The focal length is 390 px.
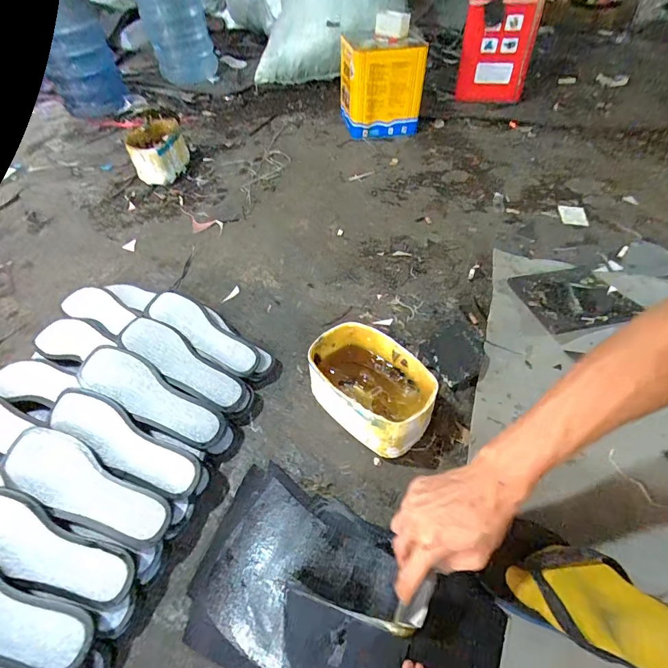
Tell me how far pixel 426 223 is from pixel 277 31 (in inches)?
49.98

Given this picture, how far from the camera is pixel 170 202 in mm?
1124

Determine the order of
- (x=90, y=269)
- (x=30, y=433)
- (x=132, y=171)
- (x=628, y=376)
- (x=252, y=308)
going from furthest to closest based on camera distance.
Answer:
(x=132, y=171)
(x=90, y=269)
(x=252, y=308)
(x=30, y=433)
(x=628, y=376)

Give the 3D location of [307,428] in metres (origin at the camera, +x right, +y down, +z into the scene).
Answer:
(-0.043, 0.155, 0.632)

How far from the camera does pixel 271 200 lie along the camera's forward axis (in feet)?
3.592

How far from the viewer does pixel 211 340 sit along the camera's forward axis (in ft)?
2.203

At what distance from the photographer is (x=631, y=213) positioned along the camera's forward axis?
980 mm

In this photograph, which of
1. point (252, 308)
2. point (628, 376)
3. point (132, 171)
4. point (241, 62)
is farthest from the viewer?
point (241, 62)

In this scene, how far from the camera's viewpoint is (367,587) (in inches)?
17.78

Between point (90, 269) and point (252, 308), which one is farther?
point (90, 269)

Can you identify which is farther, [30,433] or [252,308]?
[252,308]

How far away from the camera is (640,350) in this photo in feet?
1.109

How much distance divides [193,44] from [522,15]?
4.174ft

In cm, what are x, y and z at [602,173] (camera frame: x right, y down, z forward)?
(77.3, -46.1, 110.8)

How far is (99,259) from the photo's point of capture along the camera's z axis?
95.8cm

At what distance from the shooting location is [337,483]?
1.876 feet

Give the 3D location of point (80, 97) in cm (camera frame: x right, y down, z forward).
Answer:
(-98.8, -92.4, 150.2)

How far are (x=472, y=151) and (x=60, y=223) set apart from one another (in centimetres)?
127.0

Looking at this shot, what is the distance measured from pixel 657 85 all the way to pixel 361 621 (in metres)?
2.147

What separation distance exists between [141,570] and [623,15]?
2546 millimetres

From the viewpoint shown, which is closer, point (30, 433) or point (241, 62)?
point (30, 433)

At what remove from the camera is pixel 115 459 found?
53.1 cm

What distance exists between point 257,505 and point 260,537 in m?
0.041
